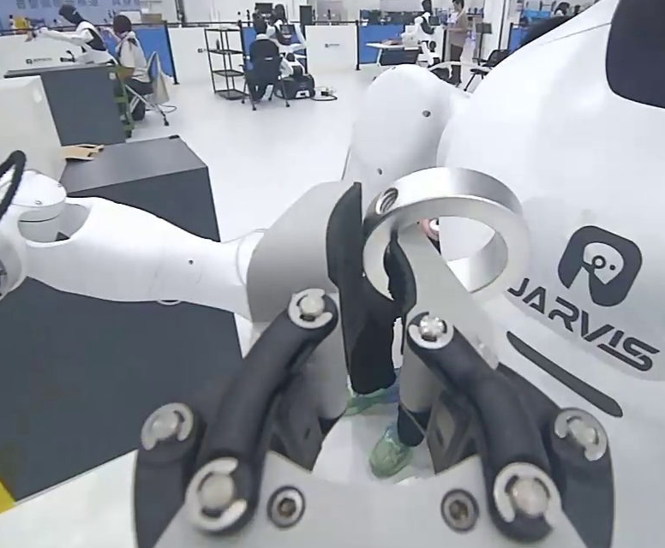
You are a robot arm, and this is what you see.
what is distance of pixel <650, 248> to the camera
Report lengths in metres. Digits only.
0.155

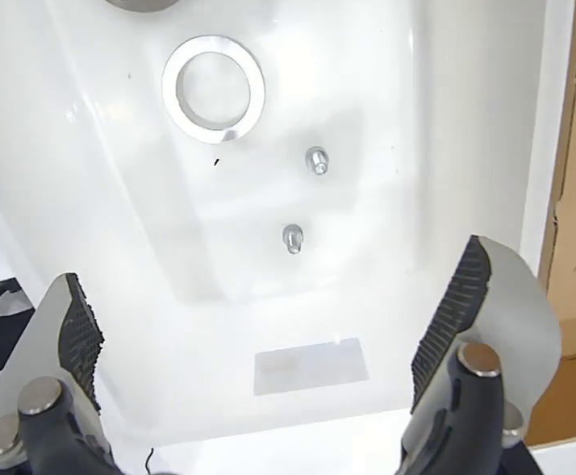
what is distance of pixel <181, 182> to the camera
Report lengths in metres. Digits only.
0.225

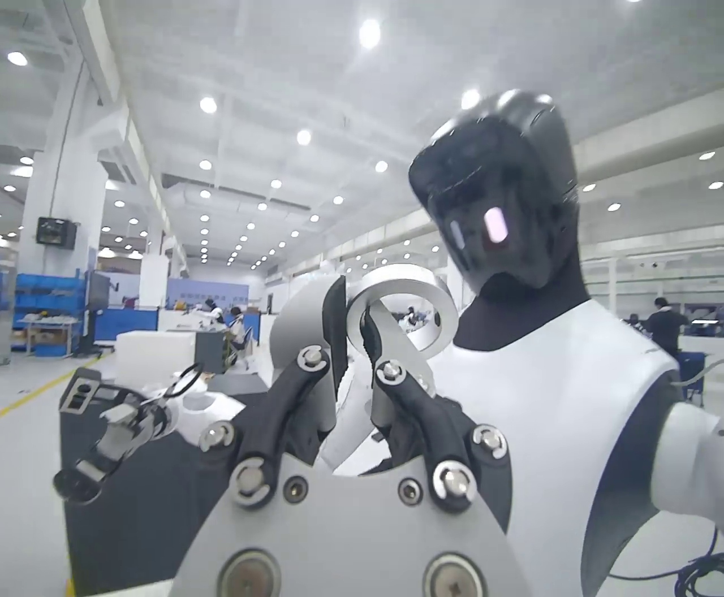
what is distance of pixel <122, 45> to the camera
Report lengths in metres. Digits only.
3.380

